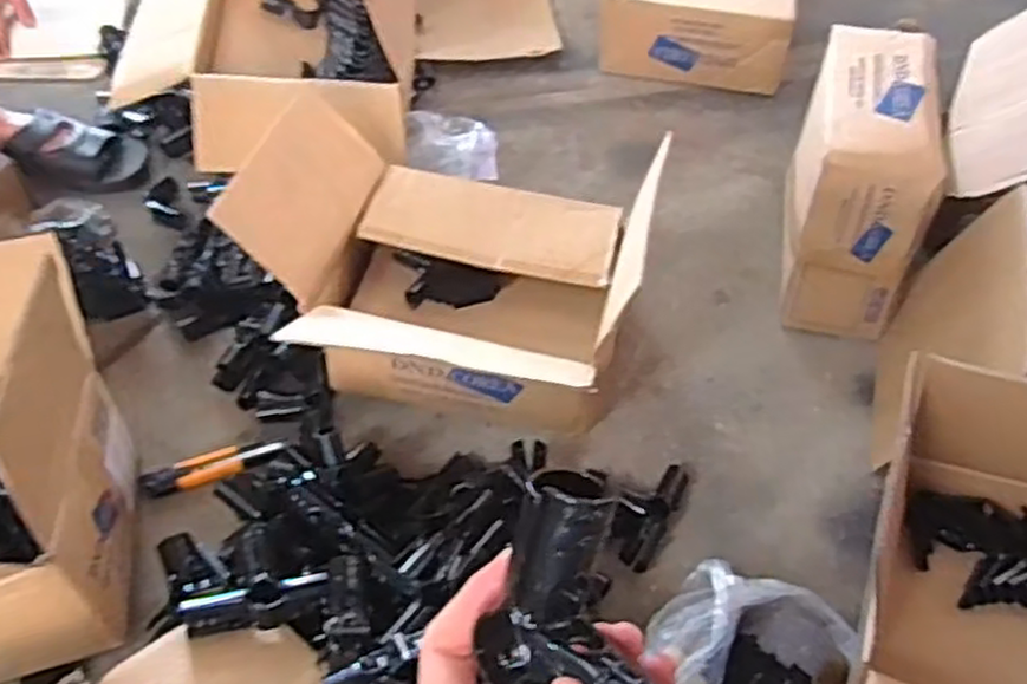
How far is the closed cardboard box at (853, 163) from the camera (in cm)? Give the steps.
Opposite edges: (904, 31), (827, 336)
Physical size ≈ 42.5 cm
Size in pixels = √((904 - 827)² + (336 - 31)²) = 315 px
Focal length ≈ 870 px
Depth = focal length · physical size / size in pixels = 870 · 42.5 / 315 = 117.4 cm
